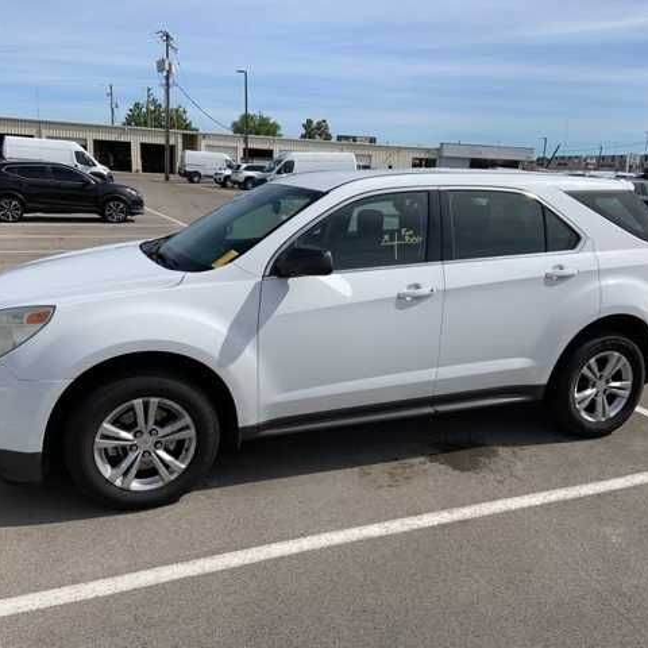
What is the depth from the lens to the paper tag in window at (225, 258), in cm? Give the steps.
Edge pixels: (213, 267), (237, 251)
True span across the line of sight ≈ 15.8 cm
Span in pixels = √((237 - 213)² + (267 - 251)²) = 29 px
Focal length ≈ 680 px
Depth = focal length × true span / span in pixels = 680 × 15.8 / 29 = 370.5 cm
